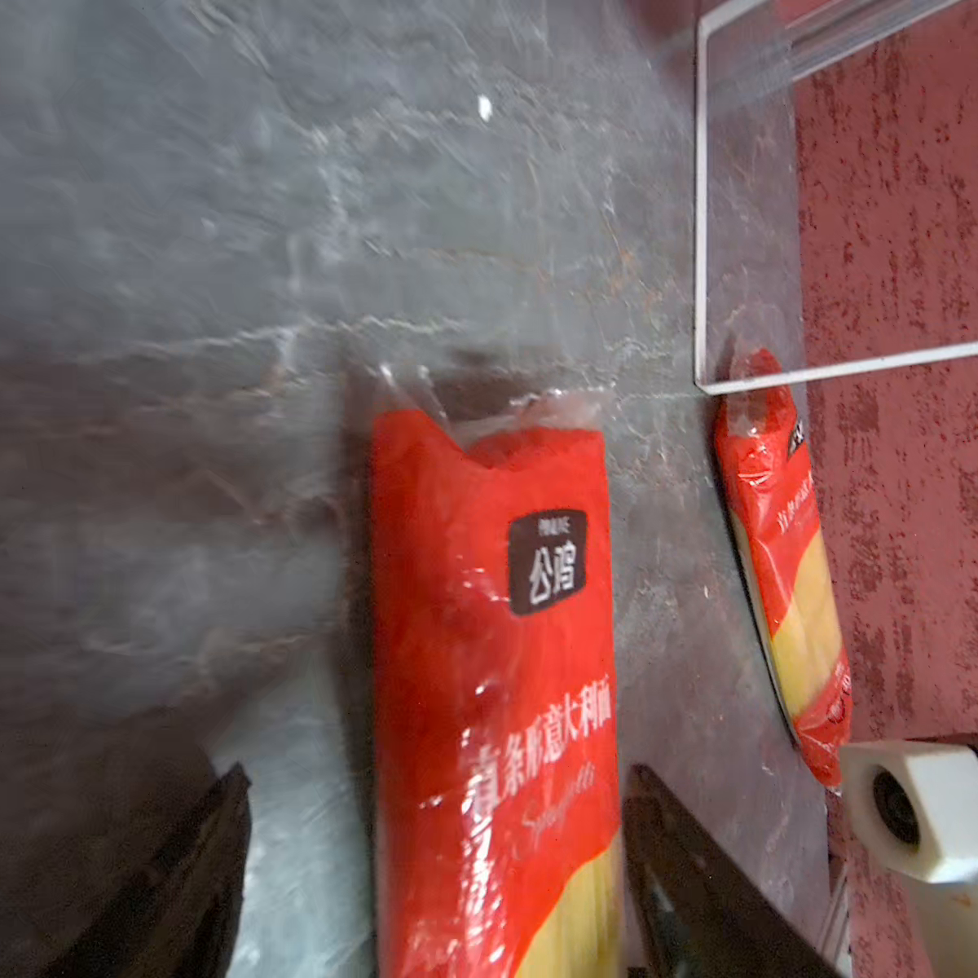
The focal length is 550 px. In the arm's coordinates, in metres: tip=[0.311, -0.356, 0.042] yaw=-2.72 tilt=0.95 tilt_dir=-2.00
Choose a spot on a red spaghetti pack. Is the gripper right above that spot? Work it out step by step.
Red spaghetti pack: pixel (500, 792)
Where the gripper would land: (325, 757)
Offset right in the image ≈ 0.022 m
Offset up in the image ≈ -0.005 m
Image right, in the arm's axes = (cos(yaw), sin(yaw)) = (cos(-2.72), sin(-2.72)) = (-0.912, -0.409)
Image up, in the arm's axes = (-sin(yaw), cos(yaw)) = (0.409, -0.912)
Move = offset right × image right + offset up × image up = 0.022 × (-0.912, -0.409) + (-0.005) × (0.409, -0.912) = (-0.022, -0.004) m
New position = tip + move = (0.311, -0.356) + (-0.022, -0.004) = (0.289, -0.360) m
Length of the move = √((-0.022)² + (-0.004)²) = 0.022 m
Lined up (within 0.02 m)? 0.022 ≥ 0.02, so no
